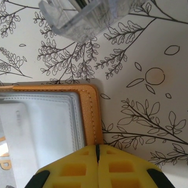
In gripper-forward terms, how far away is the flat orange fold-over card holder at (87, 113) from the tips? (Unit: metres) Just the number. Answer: 0.006
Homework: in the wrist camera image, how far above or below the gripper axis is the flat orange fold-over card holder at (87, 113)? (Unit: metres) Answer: 0.024 up
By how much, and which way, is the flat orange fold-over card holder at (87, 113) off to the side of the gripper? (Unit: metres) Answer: 0.006 to the left
